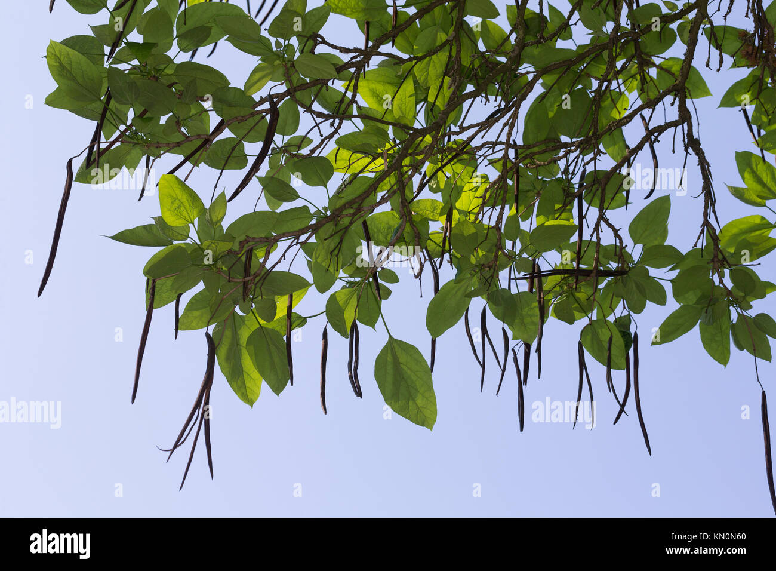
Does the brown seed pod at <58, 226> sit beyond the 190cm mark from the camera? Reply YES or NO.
NO
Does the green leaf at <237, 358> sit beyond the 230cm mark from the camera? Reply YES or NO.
NO
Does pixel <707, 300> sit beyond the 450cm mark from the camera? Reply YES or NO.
NO
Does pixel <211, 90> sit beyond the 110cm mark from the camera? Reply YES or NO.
YES
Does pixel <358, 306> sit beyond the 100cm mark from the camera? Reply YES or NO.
YES
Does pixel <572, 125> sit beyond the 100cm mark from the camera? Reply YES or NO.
YES
